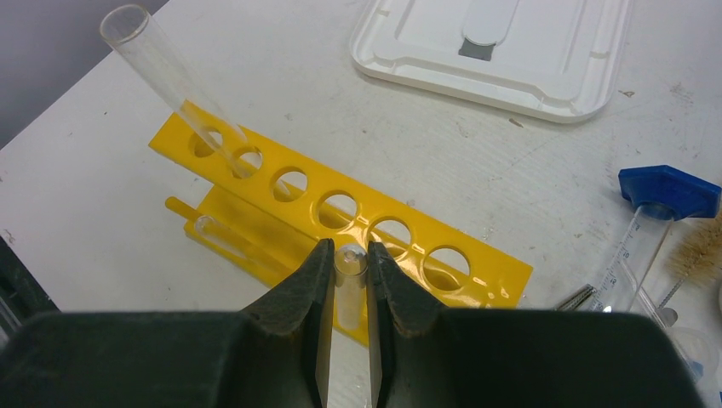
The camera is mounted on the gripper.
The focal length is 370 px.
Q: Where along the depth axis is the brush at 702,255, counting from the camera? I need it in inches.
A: Its depth is about 9.3 inches.
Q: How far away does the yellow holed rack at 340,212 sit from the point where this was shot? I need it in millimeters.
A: Looks like 195 millimeters.
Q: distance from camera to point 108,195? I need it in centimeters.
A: 32.9 centimeters from the camera.
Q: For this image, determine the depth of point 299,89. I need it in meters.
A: Roughly 0.342 meters from the viewpoint.
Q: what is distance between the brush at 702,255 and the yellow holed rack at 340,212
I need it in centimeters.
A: roughly 23.6 centimeters
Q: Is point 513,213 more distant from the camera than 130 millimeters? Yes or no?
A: Yes.
